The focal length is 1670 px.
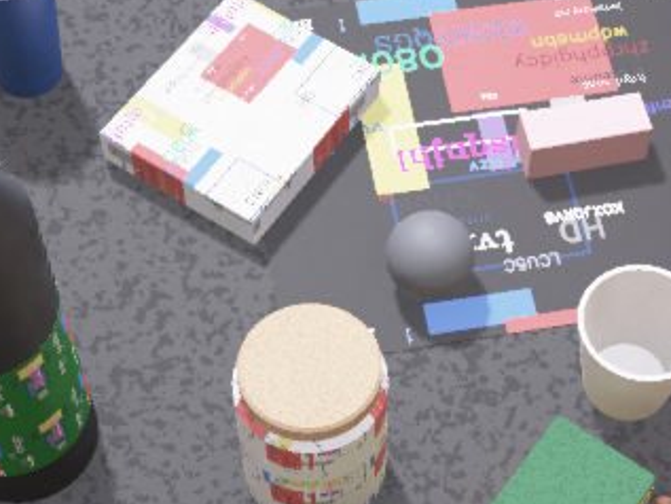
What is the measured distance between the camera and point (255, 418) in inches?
35.05

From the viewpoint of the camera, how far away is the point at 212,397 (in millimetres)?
1032

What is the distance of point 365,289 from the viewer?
106.9 centimetres

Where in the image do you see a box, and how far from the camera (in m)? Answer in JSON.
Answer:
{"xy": [242, 115], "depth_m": 1.106}

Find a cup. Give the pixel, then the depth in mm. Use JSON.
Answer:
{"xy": [17, 18], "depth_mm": 1071}

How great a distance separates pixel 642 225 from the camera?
109.2 centimetres

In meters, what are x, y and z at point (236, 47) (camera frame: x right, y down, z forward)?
(-0.066, -0.138, 1.135)

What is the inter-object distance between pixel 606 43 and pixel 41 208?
40.6 centimetres

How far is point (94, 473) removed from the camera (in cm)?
100.7

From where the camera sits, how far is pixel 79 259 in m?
1.085

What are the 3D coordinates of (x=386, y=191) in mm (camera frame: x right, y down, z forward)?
(34, -40, 1108)

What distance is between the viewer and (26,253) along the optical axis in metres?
0.815

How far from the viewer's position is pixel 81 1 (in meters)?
1.197
